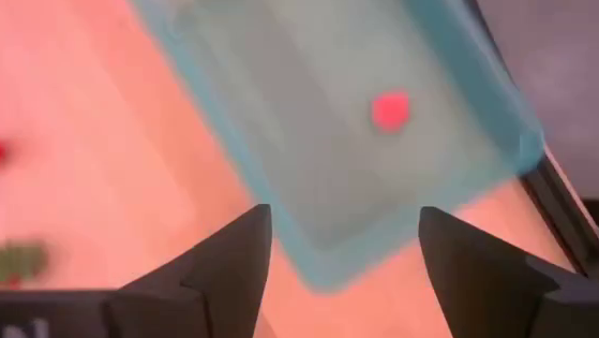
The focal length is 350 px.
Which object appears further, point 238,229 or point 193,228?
point 193,228

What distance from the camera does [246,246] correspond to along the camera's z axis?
0.09m

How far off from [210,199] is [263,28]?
14.7 centimetres

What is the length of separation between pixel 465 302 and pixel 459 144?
240mm

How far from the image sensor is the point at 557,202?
0.903 ft

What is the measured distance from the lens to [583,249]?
0.27m

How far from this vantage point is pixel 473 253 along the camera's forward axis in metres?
0.07

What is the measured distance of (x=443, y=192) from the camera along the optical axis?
29.1 centimetres

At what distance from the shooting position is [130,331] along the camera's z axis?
43 millimetres

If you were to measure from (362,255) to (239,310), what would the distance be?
21.0 cm

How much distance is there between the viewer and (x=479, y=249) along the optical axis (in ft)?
0.24

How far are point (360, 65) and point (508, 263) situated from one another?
0.813 ft

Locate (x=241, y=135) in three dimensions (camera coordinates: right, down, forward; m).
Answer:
(-0.047, -0.027, 0.288)

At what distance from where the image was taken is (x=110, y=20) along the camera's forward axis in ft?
0.95

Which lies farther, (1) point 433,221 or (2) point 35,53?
(2) point 35,53

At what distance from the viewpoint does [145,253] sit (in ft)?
0.93

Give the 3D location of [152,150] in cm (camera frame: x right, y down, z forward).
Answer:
(-11.9, -1.5, 28.6)

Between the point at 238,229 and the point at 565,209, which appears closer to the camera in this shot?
the point at 238,229

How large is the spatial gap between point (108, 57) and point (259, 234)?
0.859 ft

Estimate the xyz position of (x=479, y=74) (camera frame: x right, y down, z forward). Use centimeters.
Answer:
(13.8, -7.2, 26.0)

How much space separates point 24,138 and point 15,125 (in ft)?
0.04
